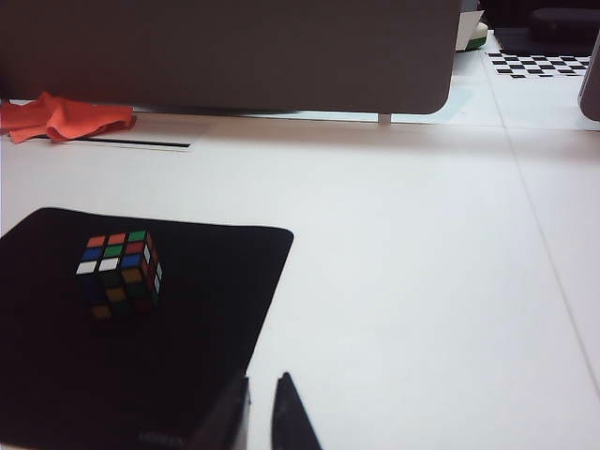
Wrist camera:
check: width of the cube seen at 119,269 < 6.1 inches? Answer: Yep.
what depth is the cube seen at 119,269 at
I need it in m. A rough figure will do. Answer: 0.38 meters.
